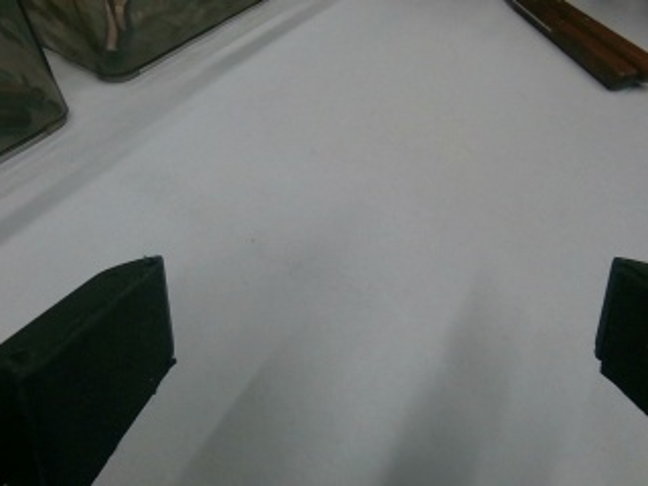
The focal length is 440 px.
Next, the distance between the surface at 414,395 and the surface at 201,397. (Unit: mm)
60 millimeters
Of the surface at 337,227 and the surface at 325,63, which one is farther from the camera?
The surface at 325,63
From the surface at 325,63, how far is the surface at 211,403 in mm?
177 millimeters
